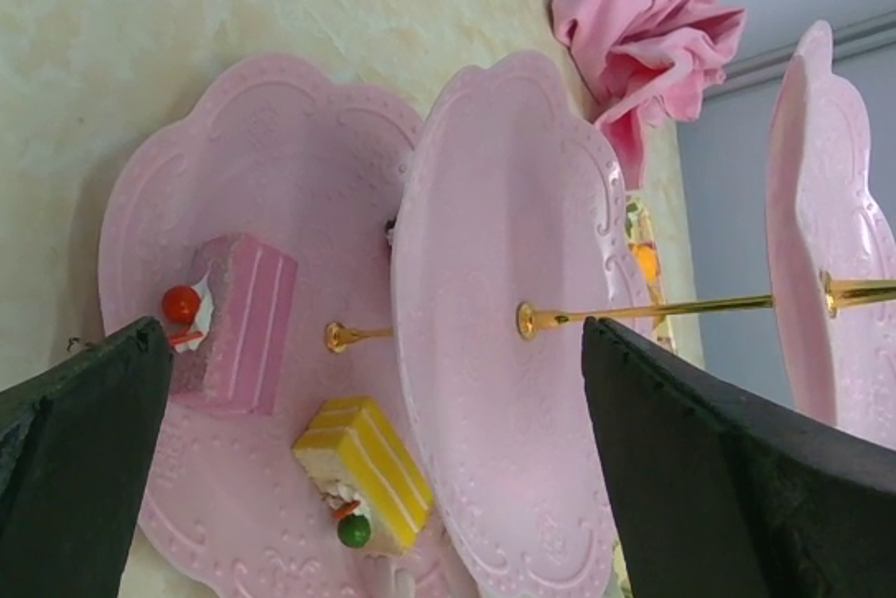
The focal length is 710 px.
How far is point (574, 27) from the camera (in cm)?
62.0
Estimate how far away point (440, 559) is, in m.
0.362
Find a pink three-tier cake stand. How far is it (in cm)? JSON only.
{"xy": [302, 158], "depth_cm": 34.1}
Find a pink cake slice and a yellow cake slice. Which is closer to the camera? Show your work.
Pink cake slice: pixel (229, 369), depth ≈ 25.6 cm
Yellow cake slice: pixel (350, 452), depth ≈ 29.6 cm
Comparison: 25.6 < 29.6
Closer to the camera: pink cake slice
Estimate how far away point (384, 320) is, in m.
0.369
